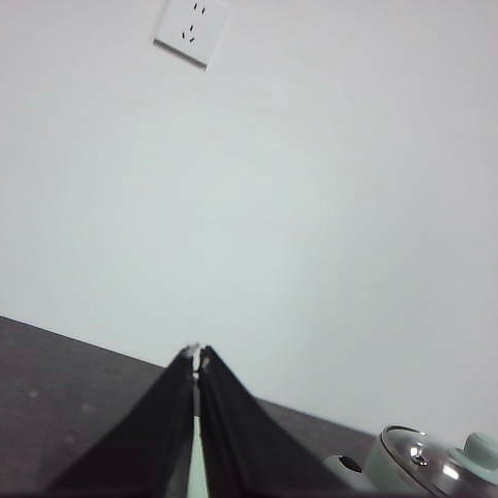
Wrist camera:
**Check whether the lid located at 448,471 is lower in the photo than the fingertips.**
yes

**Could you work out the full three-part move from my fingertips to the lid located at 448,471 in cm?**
right by 23 centimetres; down by 26 centimetres; forward by 22 centimetres

